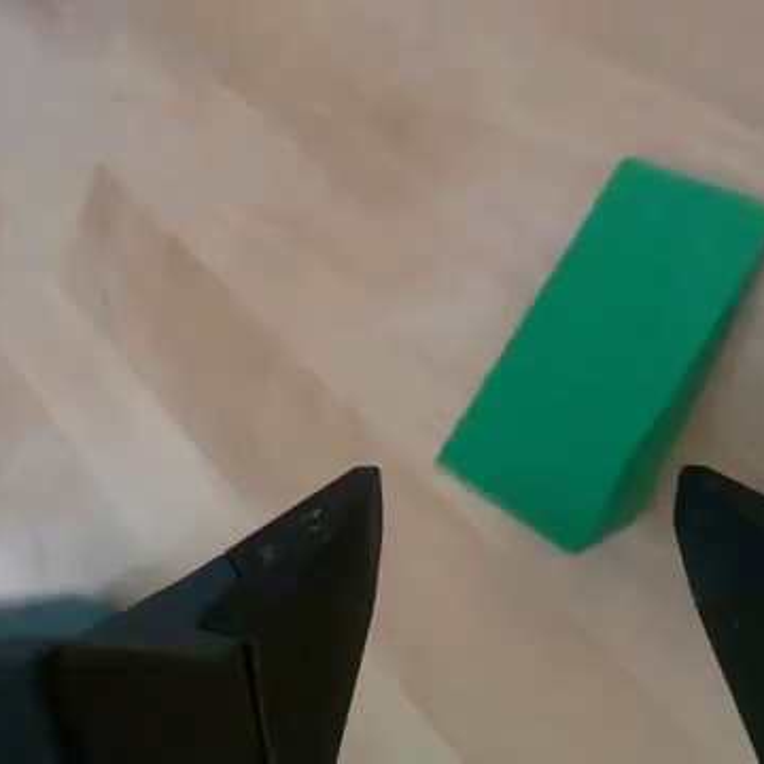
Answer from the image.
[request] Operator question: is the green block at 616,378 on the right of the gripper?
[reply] yes
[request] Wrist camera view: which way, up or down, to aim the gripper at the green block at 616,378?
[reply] up
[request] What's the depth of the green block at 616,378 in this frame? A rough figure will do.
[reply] 0.11 m
